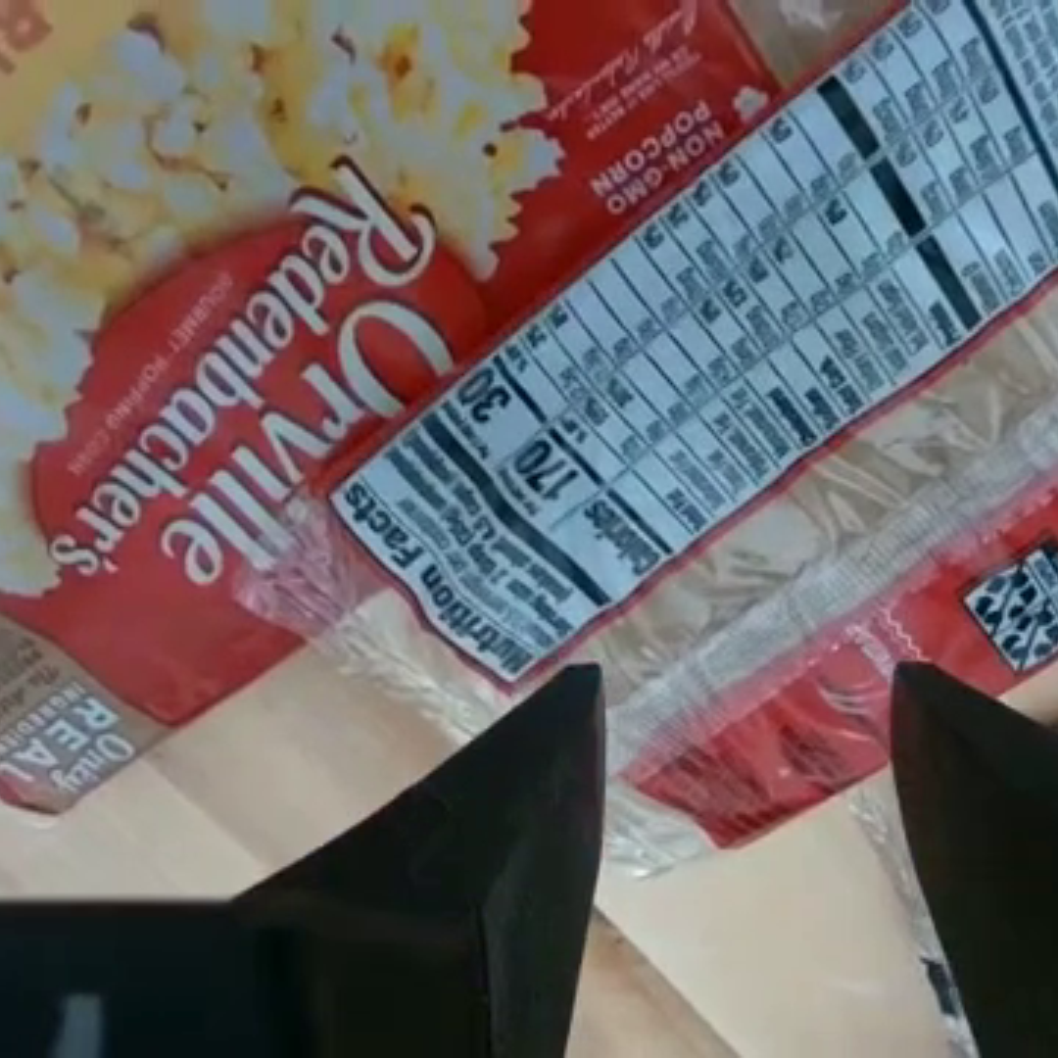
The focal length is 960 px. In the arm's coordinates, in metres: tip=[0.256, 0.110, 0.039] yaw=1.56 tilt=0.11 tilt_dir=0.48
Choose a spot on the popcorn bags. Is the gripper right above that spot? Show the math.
Popcorn bags: pixel (706, 383)
Going straight down, the gripper lands at: (732, 558)
Error right in the picture ≈ -0.004 m
Error up in the picture ≈ 0.027 m
Picture right, in the arm's axes = (cos(yaw), sin(yaw)) = (cos(1.56), sin(1.56)) = (0.011, 1.000)
Picture up, in the arm's axes = (-sin(yaw), cos(yaw)) = (-1.000, 0.011)
Move = error right * picture right + error up * picture up = -0.004 * (0.011, 1.000) + 0.027 * (-1.000, 0.011) = (-0.027, -0.004) m
Target = tip + move = (0.256, 0.110) + (-0.027, -0.004) = (0.229, 0.106) m
Length of the move = sqrt((-0.027)^2 + (-0.004)^2) = 0.027 m
Lined up (within 0.02 m)? 0.027 >= 0.02, so no
